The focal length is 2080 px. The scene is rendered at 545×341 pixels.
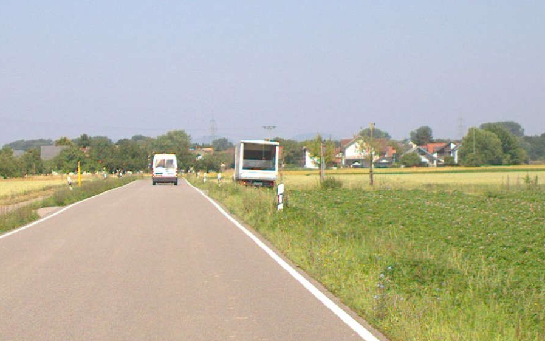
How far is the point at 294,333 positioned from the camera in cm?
1852

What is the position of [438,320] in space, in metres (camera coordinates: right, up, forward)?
(1.48, -1.33, 18.59)

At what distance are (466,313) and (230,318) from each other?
276 cm

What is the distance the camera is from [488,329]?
1727cm

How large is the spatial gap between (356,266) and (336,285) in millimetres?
1801

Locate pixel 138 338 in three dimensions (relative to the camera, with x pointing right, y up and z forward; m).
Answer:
(-1.16, -1.43, 17.85)

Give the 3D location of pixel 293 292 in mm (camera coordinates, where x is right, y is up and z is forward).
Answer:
(245, -1417, 24394)

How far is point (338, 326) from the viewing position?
19354 mm

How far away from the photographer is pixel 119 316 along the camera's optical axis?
20.2 m

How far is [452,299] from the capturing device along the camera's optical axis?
19.6m

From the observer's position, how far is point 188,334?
1816cm

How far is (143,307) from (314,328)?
2.98 metres

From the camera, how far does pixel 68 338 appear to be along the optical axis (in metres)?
18.0

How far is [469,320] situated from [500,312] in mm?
751

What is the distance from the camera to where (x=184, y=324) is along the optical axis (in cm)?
1959

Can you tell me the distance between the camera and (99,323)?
19469mm
